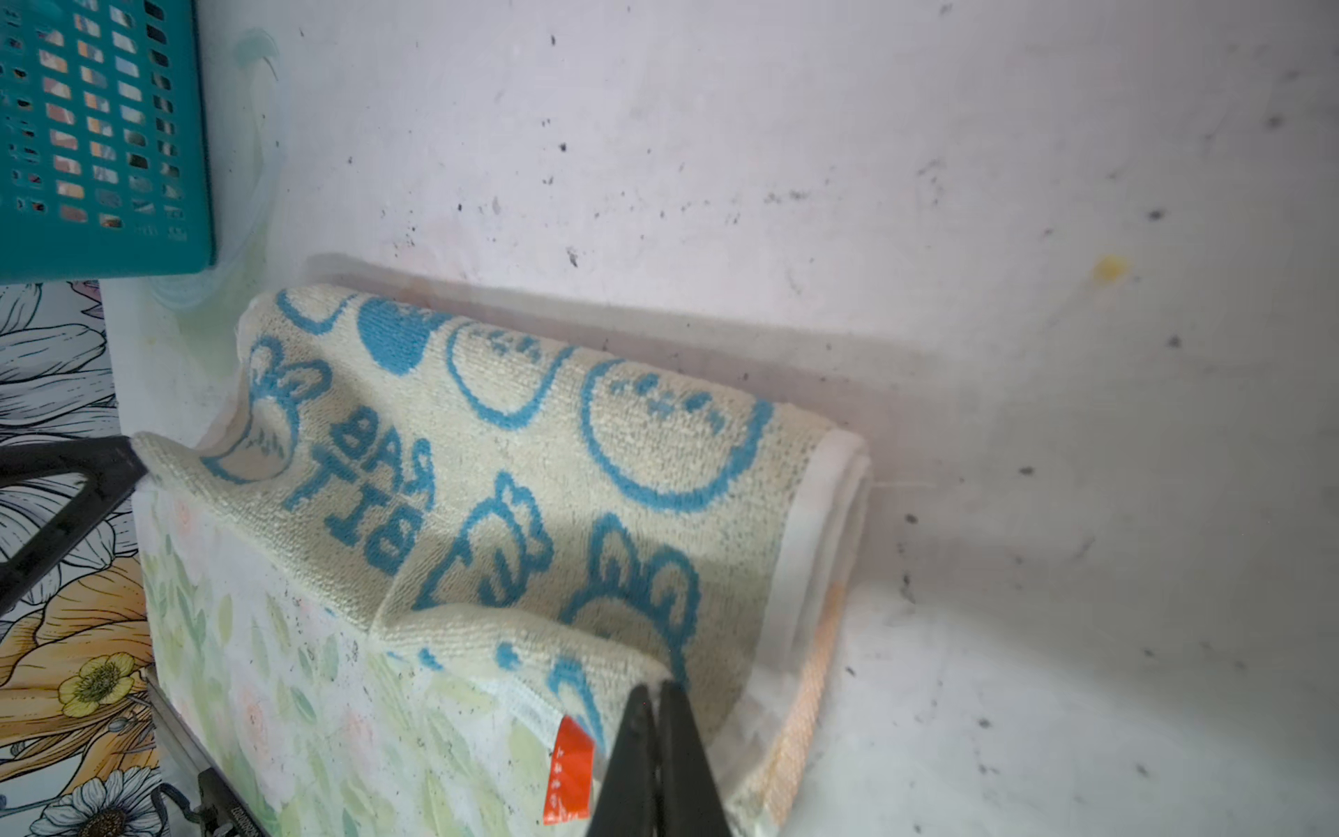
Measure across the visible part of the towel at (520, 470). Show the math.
True size ≈ 9.4 cm
Opposite edges: (444, 668), (570, 344)
Size in the image = √((570 - 444)² + (668 - 344)²) = 348 px
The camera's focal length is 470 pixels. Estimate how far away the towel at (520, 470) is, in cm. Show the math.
Depth = focal length · true size / size in the image = 470 · 9.4 / 348 = 12.7 cm
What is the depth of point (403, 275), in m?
0.193
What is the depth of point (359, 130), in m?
0.197
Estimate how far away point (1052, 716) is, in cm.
9.6
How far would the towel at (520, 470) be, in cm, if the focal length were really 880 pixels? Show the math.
Depth = focal length · true size / size in the image = 880 · 9.4 / 348 = 23.8 cm
